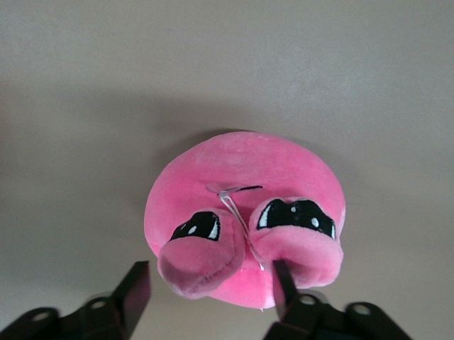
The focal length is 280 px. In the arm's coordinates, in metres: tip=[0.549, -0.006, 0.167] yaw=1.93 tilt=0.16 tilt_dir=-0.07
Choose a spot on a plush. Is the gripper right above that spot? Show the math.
Plush: at (248, 200)
Spot straight below the gripper: (210, 270)
Error right in the picture ~ 0.023 m
Error up in the picture ~ 0.031 m
Picture right, in the arm's axes = (cos(yaw), sin(yaw)) = (cos(1.93), sin(1.93)) = (-0.352, 0.936)
Picture up, in the arm's axes = (-sin(yaw), cos(yaw)) = (-0.936, -0.352)
Move = error right * picture right + error up * picture up = 0.023 * (-0.352, 0.936) + 0.031 * (-0.936, -0.352) = (-0.037, 0.011) m
Target = tip + move = (0.549, -0.006) + (-0.037, 0.011) = (0.512, 0.005) m
Length of the move = sqrt((-0.037)**2 + 0.011**2) = 0.039 m
Lined up (within 0.02 m)? 0.039 >= 0.02, so no
